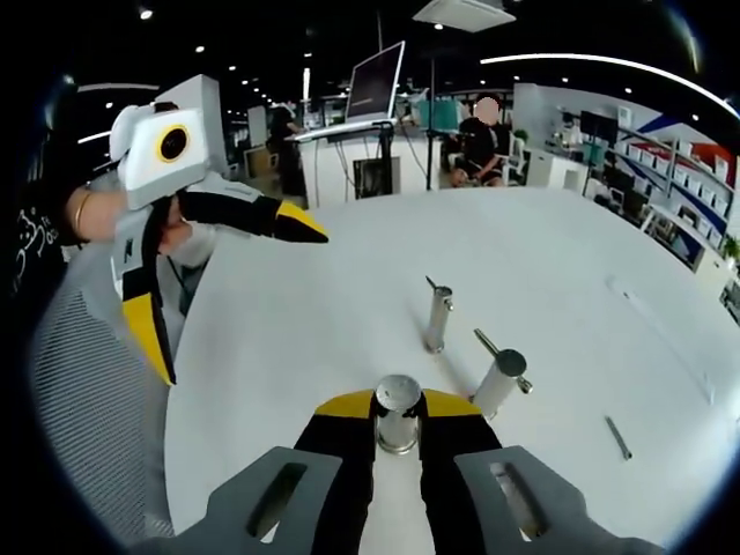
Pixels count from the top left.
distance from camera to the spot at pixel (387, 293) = 26.8 cm.
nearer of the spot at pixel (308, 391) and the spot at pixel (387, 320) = The spot at pixel (308, 391).
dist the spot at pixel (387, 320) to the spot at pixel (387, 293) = 4.2 cm.
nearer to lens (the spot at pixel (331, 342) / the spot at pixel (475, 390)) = The spot at pixel (475, 390).
